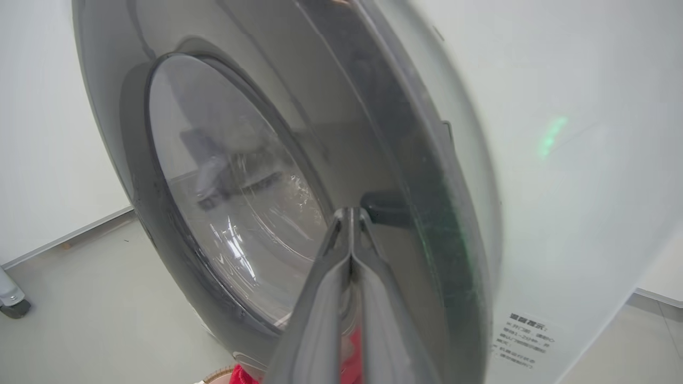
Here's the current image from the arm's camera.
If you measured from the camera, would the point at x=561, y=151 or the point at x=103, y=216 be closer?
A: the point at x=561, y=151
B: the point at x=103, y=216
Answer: A
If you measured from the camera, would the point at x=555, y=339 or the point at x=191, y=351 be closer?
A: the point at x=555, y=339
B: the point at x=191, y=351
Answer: A
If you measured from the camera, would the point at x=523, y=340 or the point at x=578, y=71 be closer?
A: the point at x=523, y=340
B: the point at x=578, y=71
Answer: B
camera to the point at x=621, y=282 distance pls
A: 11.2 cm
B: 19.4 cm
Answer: A
